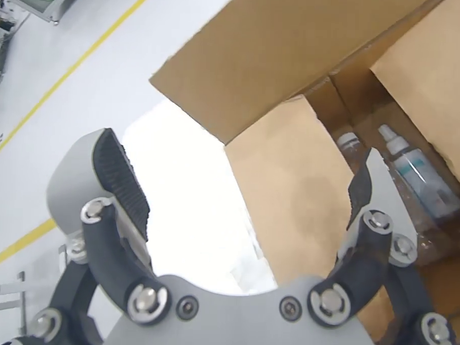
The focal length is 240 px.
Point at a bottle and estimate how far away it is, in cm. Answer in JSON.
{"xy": [422, 177], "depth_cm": 31.1}
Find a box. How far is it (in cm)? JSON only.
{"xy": [365, 26], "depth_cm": 25.6}
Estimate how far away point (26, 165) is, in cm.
232.7
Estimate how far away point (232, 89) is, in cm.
28.6
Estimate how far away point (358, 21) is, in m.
0.251
